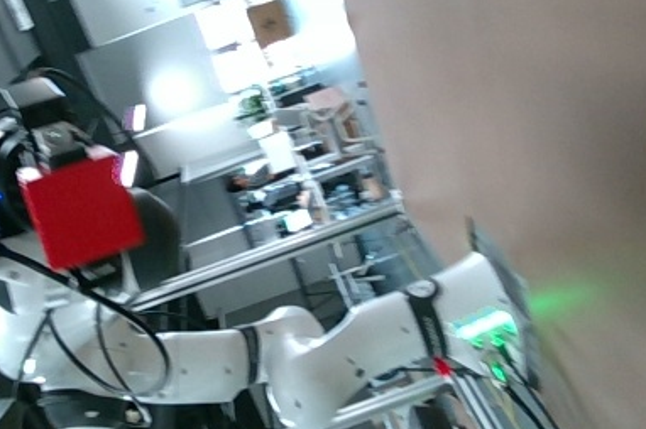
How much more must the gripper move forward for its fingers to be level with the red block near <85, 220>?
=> Approx. 15.2 cm
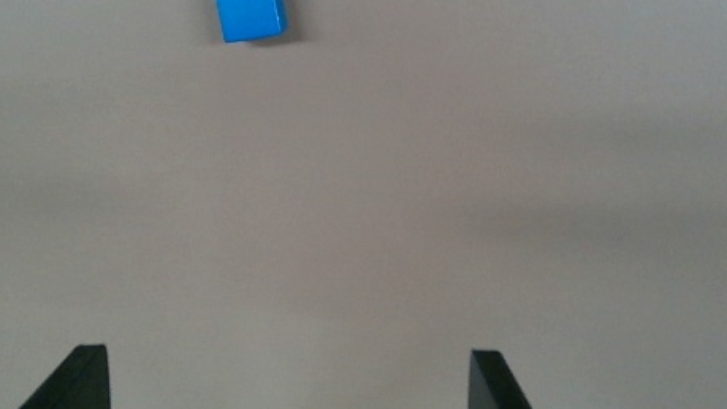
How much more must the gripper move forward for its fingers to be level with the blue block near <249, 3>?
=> Approx. 36.6 cm
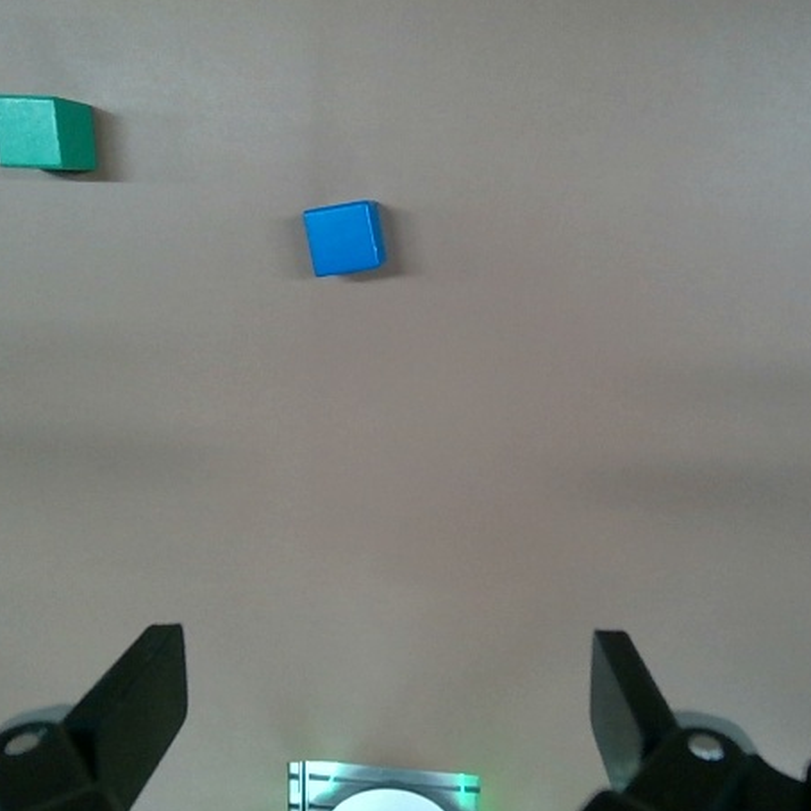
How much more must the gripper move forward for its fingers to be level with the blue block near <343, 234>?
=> Approx. 36.8 cm
